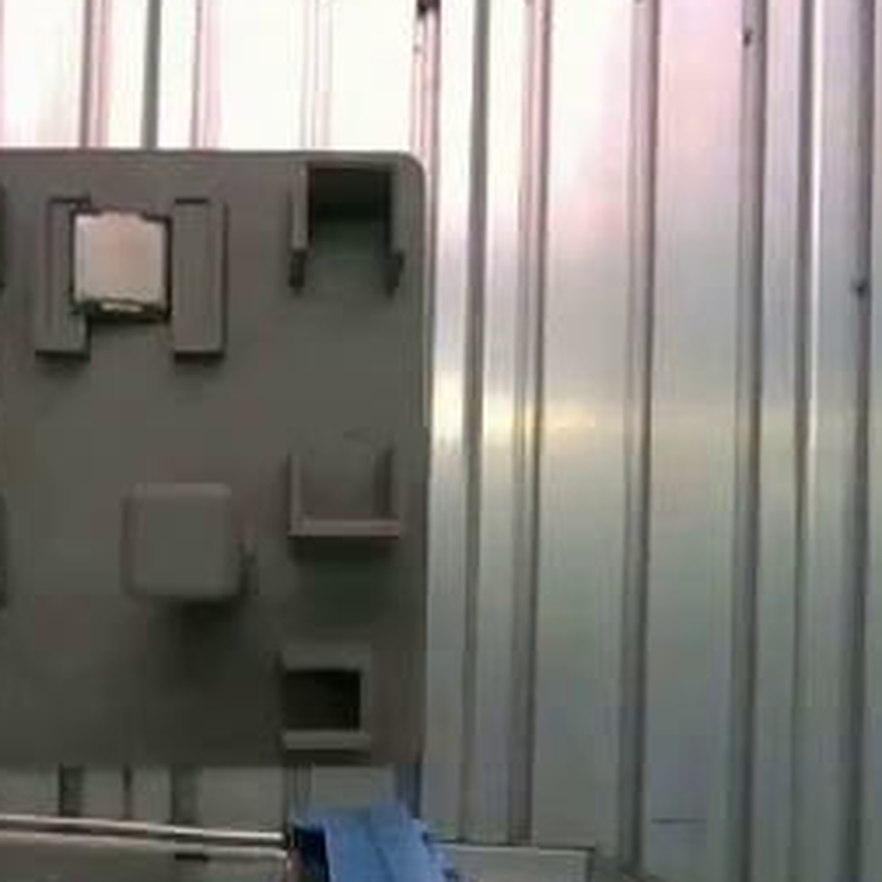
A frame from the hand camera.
(1) Please work out how wide the small silver chip near (117, 246) is.
Solution: 1.2 in.
(2) Estimate how far from the lens the small silver chip near (117, 246) is.
Solution: 19.0 in.
